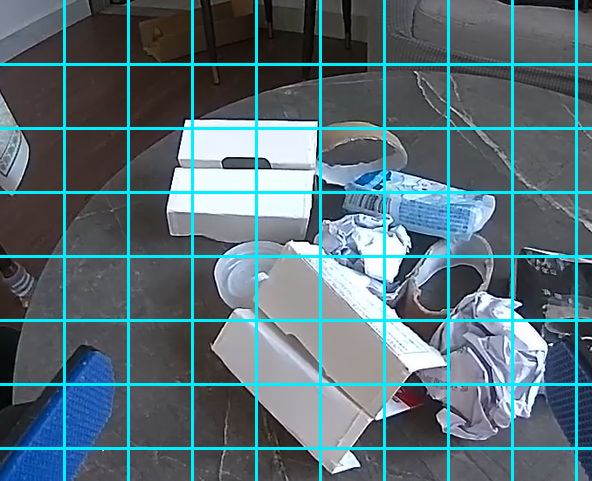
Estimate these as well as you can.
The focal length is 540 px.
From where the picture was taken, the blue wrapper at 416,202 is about 26.2 centimeters away.
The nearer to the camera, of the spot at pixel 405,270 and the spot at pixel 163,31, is the spot at pixel 405,270.
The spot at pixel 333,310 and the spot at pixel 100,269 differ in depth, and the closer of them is the spot at pixel 333,310.
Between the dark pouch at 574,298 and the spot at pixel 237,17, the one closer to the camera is the dark pouch at 574,298.
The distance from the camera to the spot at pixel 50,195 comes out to 120.3 centimeters.
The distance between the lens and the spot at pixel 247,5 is 179.4 centimeters.
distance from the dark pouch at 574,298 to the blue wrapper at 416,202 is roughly 9.1 centimeters
